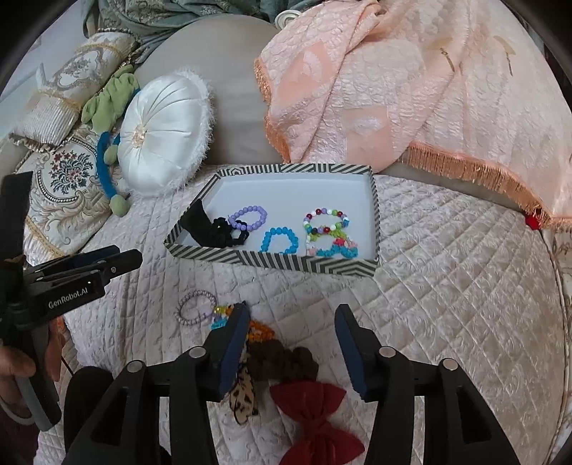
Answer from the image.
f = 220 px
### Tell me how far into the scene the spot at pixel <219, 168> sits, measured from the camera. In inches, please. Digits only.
23.0

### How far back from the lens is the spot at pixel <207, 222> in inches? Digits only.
13.5

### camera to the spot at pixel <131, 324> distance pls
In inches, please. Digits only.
10.5

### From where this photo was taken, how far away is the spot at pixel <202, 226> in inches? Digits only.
13.2

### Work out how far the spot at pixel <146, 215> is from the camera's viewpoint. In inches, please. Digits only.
18.5

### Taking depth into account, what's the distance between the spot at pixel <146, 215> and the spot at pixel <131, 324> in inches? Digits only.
12.3

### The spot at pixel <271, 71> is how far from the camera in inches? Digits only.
14.6

